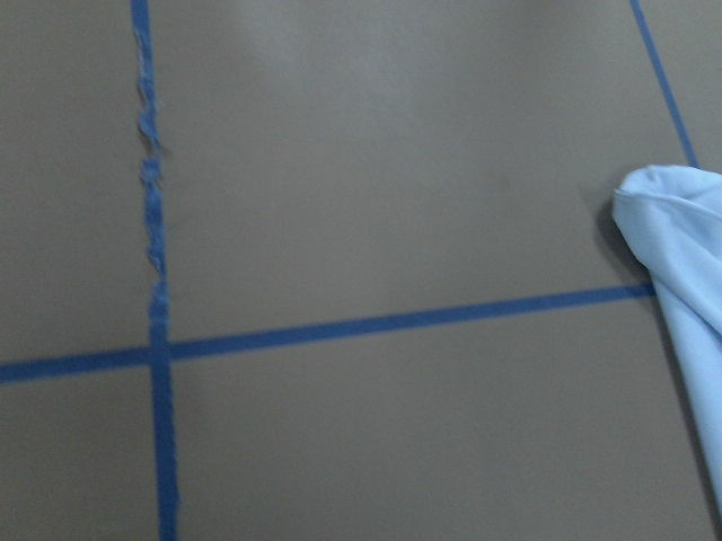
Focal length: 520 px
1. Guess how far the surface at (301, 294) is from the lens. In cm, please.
Close to 29.7 centimetres.
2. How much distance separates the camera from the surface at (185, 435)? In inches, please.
Roughly 10.3 inches from the viewpoint.
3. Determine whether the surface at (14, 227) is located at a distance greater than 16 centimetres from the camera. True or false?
true
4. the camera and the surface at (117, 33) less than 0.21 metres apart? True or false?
false
